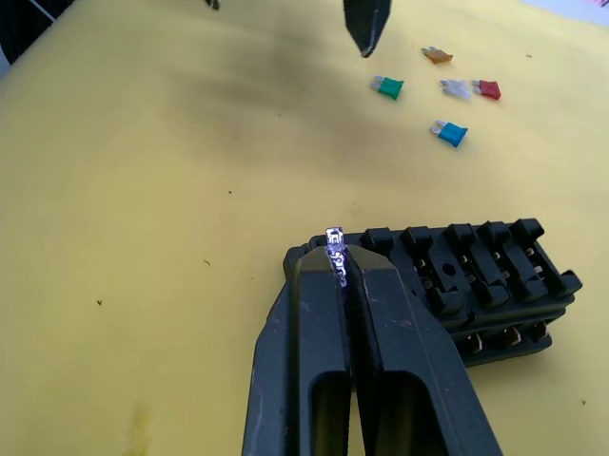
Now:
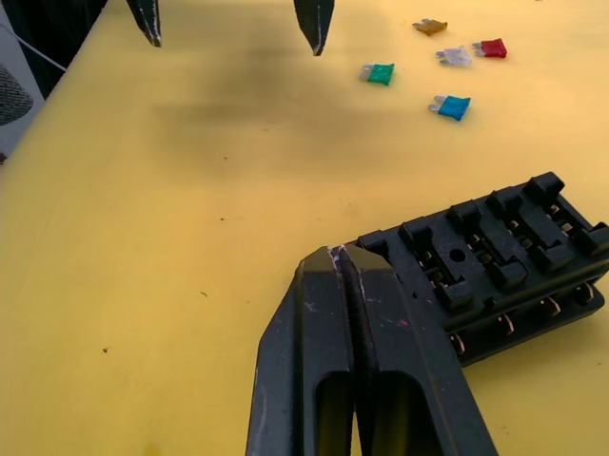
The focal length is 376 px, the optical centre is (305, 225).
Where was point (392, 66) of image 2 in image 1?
[401, 82]
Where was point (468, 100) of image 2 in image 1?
[465, 130]
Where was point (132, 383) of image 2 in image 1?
[127, 339]
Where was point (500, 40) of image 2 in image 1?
[495, 83]
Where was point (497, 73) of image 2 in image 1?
[490, 112]
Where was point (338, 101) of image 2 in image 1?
[349, 104]
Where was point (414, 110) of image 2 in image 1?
[417, 129]
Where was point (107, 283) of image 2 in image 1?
[107, 235]
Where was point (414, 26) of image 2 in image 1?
[422, 50]
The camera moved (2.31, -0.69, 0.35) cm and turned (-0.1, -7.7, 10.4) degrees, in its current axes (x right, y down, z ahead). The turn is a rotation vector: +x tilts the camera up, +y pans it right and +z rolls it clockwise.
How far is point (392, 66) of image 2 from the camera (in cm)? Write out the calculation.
In image 1: (401, 82)
Lens distortion: small
With the camera's turn undone = (401, 82) rotated by (0.1, 7.7, -10.4) degrees = (428, 55)
Parallax in x = 428 - 392 = 36 px
Pixels from centre = 428 - 305 = 123 px
Depth = (focal length * move right - pixels from centre * move ahead) / parallax = (376 * 2.31 - 123 * 0.35) / 36 = (868.56 - 43.05) / 36 = 825.51 / 36 = 22.9 cm
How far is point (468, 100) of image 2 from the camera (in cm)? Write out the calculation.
In image 1: (465, 130)
Lens distortion: small
With the camera's turn undone = (465, 130) rotated by (0.1, 7.7, -10.4) degrees = (507, 89)
Parallax in x = 507 - 468 = 39 px
Pixels from centre = 507 - 305 = 202 px
Depth = (focal length * move right - pixels from centre * move ahead) / parallax = (376 * 2.31 - 202 * 0.35) / 39 = (868.56 - 70.7) / 39 = 797.86 / 39 = 20.5 cm
